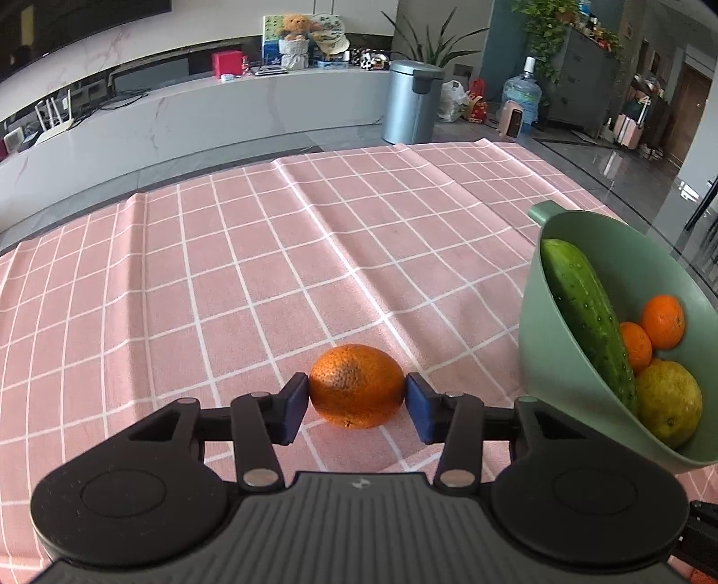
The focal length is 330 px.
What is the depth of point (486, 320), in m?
0.23
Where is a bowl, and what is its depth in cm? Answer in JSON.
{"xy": [543, 359], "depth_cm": 14.5}
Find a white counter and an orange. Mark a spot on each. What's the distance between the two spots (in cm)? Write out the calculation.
White counter: at (202, 117), depth ≈ 115.9 cm
Orange: at (356, 385), depth ≈ 13.9 cm
Gap in the image plane ≈ 107.4 cm
Depth gap = 115.9 - 13.9 = 102.0 cm
Distance = √(gap in the image plane² + depth gap²) = √(107.4² + 102.0²) = 148.1 cm
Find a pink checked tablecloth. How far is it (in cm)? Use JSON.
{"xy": [269, 279], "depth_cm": 23.8}
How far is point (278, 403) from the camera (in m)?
0.11
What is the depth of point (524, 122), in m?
1.86
